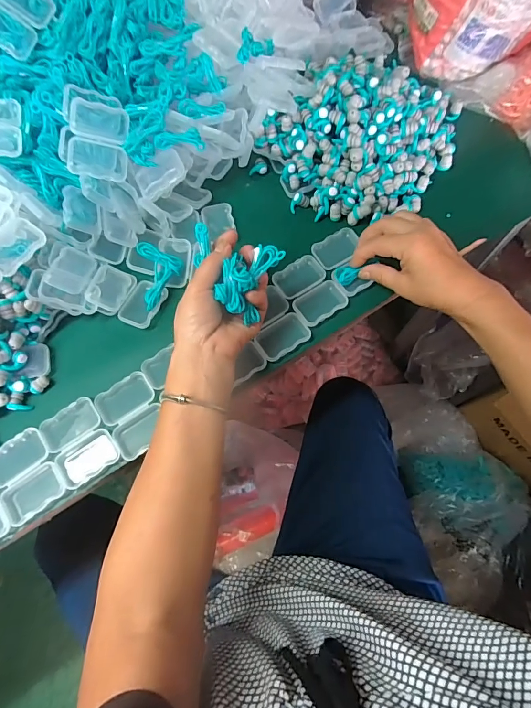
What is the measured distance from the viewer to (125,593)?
254 millimetres

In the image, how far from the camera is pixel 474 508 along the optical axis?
2.870 feet

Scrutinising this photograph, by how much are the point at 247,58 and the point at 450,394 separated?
0.875m

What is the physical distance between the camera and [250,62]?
43.4 centimetres

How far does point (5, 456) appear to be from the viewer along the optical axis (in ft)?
1.202

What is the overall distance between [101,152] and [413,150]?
368 millimetres

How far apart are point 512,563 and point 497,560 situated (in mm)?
74

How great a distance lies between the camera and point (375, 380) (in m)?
1.098

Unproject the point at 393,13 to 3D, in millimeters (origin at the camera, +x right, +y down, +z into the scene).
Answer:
(213, -565, 623)

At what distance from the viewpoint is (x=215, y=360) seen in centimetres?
31.6

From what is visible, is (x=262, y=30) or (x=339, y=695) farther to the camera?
(x=262, y=30)

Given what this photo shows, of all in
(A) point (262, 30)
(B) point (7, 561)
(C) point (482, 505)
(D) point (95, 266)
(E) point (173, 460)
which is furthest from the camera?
(B) point (7, 561)

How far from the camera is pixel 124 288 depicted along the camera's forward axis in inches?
16.54

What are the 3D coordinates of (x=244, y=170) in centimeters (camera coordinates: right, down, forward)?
(-2.6, -23.2, 47.6)

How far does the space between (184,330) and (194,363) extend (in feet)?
0.099

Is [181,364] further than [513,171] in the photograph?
No

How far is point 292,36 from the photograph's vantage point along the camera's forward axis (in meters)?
0.463

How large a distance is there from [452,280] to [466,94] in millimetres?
335

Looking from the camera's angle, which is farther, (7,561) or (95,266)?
(7,561)

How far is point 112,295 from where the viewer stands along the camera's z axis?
1.352 feet

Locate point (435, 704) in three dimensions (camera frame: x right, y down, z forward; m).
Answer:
(0.099, 0.205, 0.220)

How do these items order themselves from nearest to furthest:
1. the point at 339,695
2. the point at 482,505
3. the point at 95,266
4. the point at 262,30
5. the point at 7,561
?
the point at 339,695 < the point at 95,266 < the point at 262,30 < the point at 482,505 < the point at 7,561

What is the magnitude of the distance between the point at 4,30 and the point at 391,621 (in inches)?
26.23
